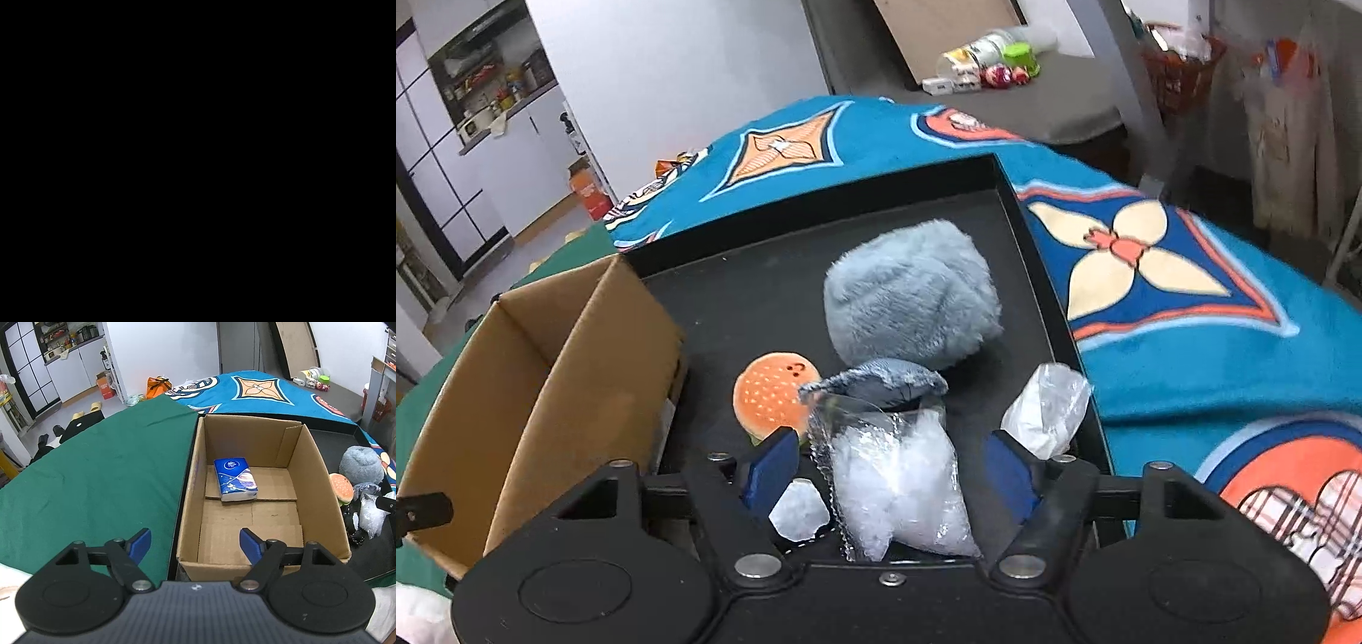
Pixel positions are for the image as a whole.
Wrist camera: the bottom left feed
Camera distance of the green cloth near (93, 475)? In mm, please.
360mm

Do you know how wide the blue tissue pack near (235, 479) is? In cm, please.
5.1cm

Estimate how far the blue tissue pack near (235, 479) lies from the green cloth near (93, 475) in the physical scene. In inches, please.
11.7in

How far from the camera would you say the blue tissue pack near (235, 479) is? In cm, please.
25.3cm

